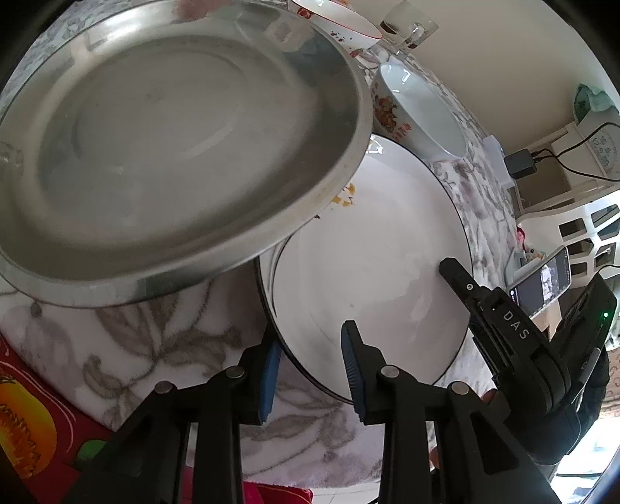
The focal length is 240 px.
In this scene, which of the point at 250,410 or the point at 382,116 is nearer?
the point at 250,410

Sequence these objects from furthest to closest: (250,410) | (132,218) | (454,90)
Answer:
(454,90) > (132,218) > (250,410)

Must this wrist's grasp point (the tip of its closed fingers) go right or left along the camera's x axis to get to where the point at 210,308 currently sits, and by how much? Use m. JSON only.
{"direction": "left", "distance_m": 0.051}

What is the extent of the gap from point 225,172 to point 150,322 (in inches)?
3.30

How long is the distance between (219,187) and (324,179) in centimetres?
4.9

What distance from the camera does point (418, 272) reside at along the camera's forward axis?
0.576 ft

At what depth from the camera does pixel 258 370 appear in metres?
0.079

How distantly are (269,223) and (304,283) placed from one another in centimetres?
6.8

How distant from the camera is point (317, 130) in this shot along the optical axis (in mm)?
111

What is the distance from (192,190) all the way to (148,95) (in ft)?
0.263

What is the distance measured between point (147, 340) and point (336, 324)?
0.108 m

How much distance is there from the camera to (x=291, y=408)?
0.121 meters

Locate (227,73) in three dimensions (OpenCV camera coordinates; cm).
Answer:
(-5.3, -12.7, 11.1)

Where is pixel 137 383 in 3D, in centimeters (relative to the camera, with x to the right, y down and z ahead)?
(-8.9, 6.1, 8.9)

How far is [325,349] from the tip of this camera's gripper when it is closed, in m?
0.016

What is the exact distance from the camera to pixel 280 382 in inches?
4.83

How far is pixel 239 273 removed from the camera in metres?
0.126

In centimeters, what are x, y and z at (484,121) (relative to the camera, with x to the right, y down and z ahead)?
(46.5, -38.5, 40.9)

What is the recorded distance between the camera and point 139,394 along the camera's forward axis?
0.088 m

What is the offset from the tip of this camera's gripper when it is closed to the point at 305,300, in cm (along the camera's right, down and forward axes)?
(-0.1, -1.6, 0.2)

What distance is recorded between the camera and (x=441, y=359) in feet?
0.482

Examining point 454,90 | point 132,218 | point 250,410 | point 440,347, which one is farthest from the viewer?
point 454,90

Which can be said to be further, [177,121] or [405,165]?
[405,165]

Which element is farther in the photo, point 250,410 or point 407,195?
point 407,195

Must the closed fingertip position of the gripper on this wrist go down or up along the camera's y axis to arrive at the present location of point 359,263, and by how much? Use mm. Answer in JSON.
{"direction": "up", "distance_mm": 37}

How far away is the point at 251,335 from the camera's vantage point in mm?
122

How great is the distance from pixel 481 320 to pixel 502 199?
1.232ft
